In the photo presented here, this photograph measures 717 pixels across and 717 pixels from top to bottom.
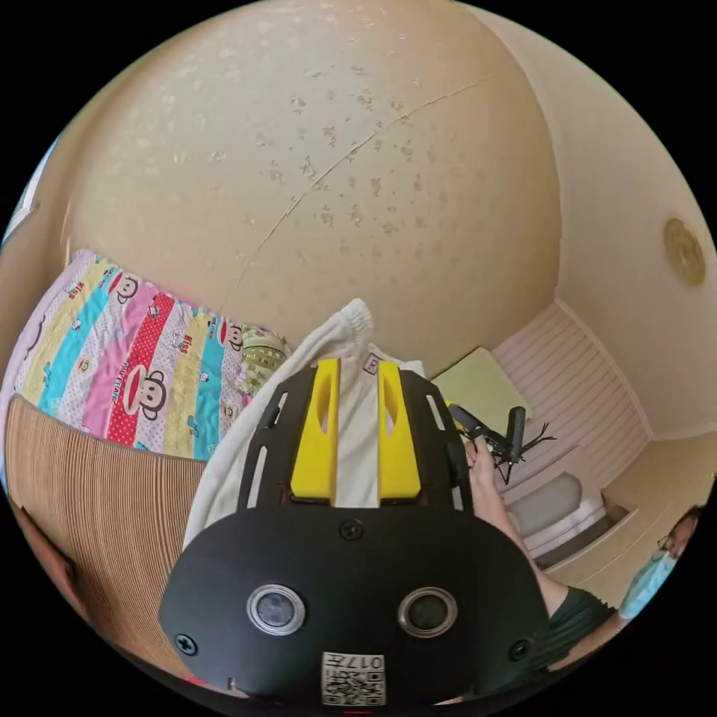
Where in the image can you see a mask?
(658, 567)

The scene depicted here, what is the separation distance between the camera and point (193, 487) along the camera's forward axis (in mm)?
512

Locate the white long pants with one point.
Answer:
[345,323]

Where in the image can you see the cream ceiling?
(358, 164)

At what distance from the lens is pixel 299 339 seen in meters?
1.42

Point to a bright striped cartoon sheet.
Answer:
(127, 366)
